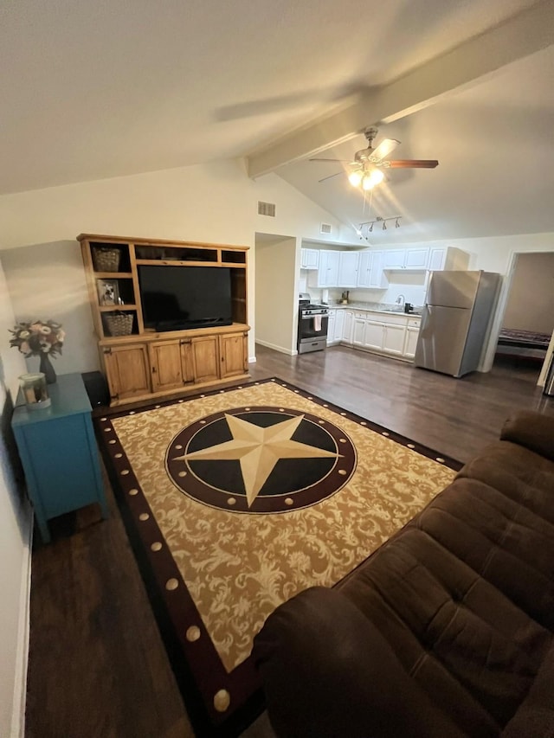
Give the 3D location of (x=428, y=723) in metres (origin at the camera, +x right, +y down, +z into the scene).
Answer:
(0.33, 0.76, 0.64)

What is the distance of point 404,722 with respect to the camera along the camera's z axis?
64cm

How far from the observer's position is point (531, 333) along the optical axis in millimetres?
6441

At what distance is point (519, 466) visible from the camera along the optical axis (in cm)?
169

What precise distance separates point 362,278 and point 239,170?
3.29 meters

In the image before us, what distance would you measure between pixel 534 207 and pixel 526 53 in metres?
2.68

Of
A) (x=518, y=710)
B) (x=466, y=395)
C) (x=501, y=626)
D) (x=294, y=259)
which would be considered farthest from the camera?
(x=294, y=259)

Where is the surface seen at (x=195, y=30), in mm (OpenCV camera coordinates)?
(-343, -1418, 1261)

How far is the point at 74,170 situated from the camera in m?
2.74

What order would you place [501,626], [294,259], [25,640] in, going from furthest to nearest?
1. [294,259]
2. [25,640]
3. [501,626]

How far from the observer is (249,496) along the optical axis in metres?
2.16

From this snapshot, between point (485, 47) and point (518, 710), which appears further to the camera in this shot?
point (485, 47)

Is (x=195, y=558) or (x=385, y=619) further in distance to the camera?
(x=195, y=558)

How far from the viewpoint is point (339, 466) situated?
2.50 m

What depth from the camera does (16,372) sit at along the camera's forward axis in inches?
95.5

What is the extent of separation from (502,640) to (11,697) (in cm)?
163

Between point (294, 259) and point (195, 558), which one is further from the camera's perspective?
point (294, 259)

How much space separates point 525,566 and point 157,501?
203cm

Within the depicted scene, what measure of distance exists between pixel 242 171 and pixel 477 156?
9.75ft

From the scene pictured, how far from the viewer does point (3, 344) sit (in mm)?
2111

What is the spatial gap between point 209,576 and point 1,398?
1.59 m

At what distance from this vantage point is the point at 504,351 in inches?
226

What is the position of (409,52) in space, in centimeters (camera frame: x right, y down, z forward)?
(92, -222, 210)
